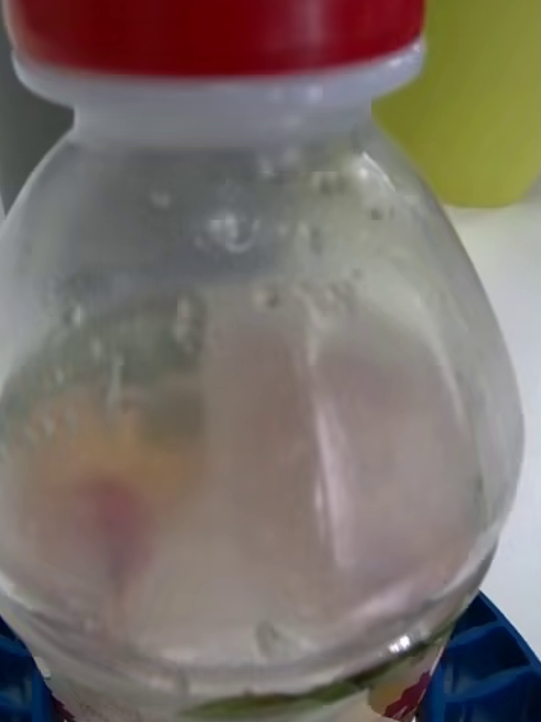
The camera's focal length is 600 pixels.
[request] Not the pixel distance, the real one: how far is the spot at pixel (6, 193) from the spot at pixel (438, 81)?
Options: 12.9cm | 59.3cm | 27.7cm
[reply] 27.7cm
[request] Is the spot at pixel (6, 193) at a shallower depth than the spot at pixel (438, 81)?
Options: No | Yes
[reply] Yes
[request] What's the camera's distance to the spot at pixel (528, 460)?
Options: 10.3cm | 27.2cm | 44.2cm | 16.8cm
[reply] 27.2cm
[request] What's the depth to the spot at pixel (512, 352)?
Options: 32.7cm | 70.7cm | 153.0cm
[reply] 32.7cm
